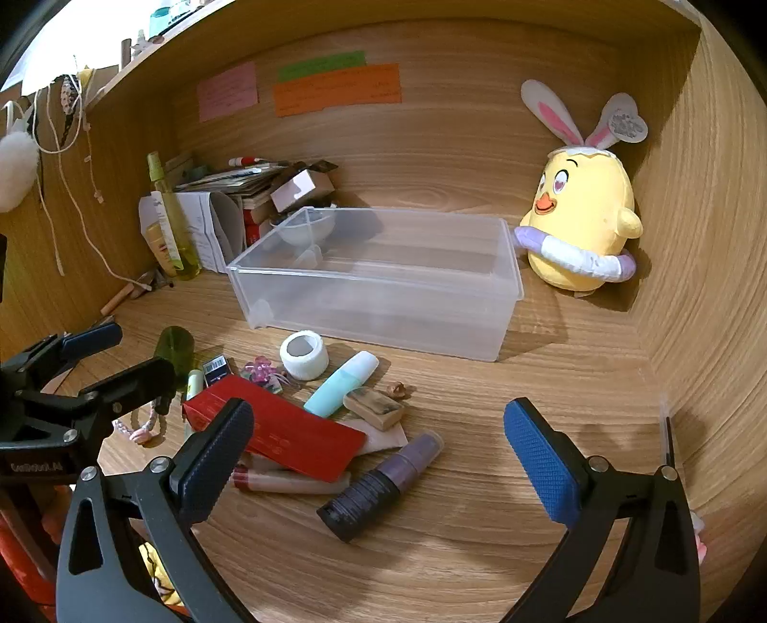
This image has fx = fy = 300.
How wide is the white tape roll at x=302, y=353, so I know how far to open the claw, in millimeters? It measures about 37 millimeters.
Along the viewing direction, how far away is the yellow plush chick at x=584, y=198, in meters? 0.228 meters from the camera.
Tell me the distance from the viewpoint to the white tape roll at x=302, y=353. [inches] It's 10.0 inches away.
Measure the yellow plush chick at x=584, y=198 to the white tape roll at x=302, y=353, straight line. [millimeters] I'd say 317 millimeters.
